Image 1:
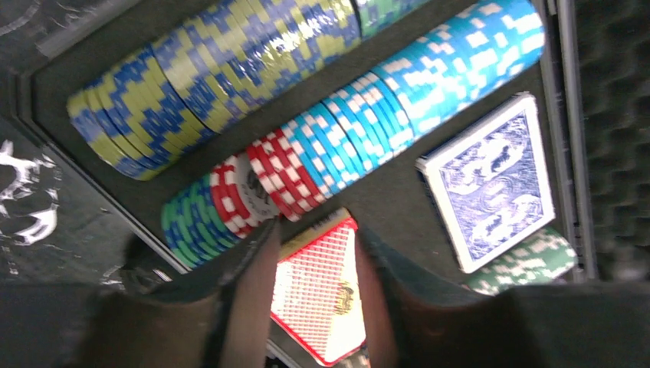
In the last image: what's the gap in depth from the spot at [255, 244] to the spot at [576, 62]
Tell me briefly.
That's about 5.3 cm.
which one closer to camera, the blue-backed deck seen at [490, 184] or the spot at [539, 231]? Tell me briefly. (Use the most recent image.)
Pretty sure it's the blue-backed deck seen at [490, 184].
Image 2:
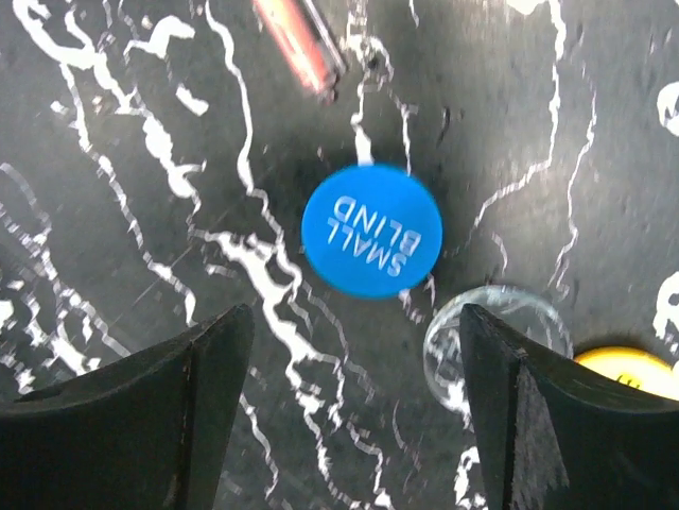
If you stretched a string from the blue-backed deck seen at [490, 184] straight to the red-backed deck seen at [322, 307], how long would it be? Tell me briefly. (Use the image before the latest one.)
Just about 11.3 cm.
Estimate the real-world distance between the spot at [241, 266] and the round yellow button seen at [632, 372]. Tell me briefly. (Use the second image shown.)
~15.4 cm
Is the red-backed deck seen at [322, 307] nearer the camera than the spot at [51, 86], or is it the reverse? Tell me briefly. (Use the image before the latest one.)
The spot at [51, 86], by the look of it.
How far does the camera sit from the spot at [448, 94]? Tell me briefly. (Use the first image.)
It's 13.6 cm away.
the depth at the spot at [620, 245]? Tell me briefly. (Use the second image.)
Roughly 15.7 cm.
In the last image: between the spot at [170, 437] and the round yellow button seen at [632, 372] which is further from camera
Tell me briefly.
That's the round yellow button seen at [632, 372].
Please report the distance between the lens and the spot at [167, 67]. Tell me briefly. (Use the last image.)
About 15.5 cm.
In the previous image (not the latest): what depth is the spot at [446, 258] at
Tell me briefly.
20.2 cm.
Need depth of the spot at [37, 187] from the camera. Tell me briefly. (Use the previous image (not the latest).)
The depth is 17.3 cm.
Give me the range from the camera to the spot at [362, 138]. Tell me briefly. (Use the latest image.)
15.5 cm.
